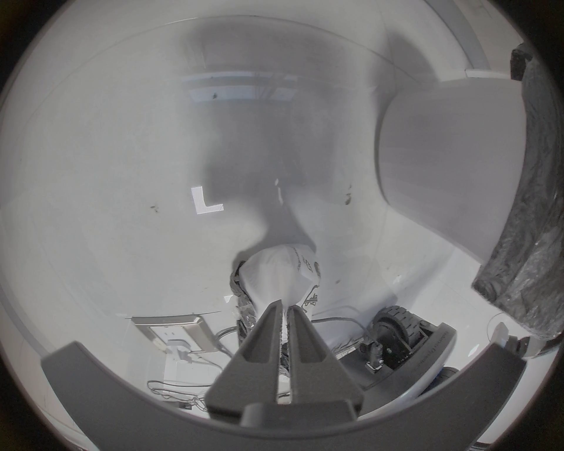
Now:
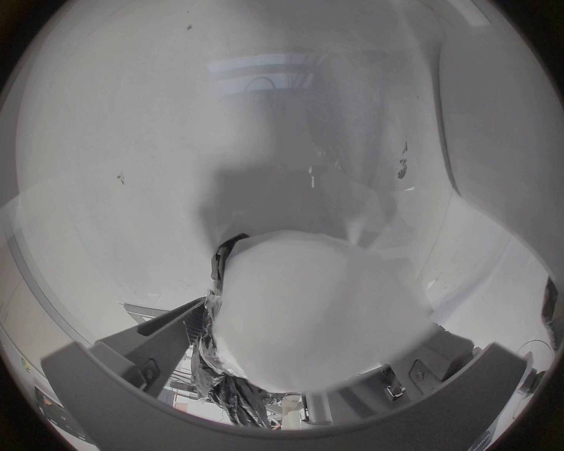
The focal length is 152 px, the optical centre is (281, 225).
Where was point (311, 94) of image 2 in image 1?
[295, 160]
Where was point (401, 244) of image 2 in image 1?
[353, 245]
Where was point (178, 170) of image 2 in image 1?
[208, 206]
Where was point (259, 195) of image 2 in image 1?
[262, 222]
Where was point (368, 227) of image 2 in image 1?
[328, 235]
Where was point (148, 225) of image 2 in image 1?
[176, 244]
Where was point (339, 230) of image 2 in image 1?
[310, 239]
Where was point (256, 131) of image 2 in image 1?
[262, 184]
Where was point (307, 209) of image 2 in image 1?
[291, 228]
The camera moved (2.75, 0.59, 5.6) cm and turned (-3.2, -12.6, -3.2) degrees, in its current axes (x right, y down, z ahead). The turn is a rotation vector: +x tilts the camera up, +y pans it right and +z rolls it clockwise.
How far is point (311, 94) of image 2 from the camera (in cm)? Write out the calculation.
In image 1: (295, 160)
Lens distortion: too large to triangulate
Estimated depth: about 6.4 cm
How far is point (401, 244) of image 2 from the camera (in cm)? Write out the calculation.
In image 1: (353, 245)
Lens distortion: too large to triangulate
Estimated depth: about 11.8 cm
